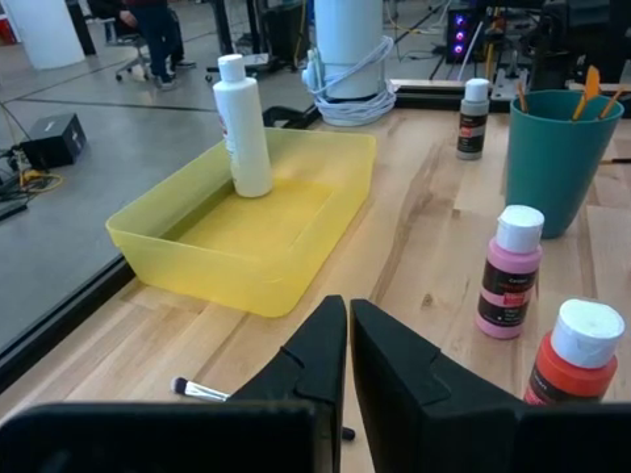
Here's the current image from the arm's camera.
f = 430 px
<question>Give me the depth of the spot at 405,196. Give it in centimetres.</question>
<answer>50.2 cm</answer>
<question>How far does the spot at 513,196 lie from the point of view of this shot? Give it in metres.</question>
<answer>0.413 m</answer>
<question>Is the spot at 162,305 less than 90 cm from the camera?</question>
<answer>yes</answer>
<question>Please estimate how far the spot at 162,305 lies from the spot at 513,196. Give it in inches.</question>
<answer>13.6 in</answer>
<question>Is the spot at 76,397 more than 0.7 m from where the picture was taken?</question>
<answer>no</answer>
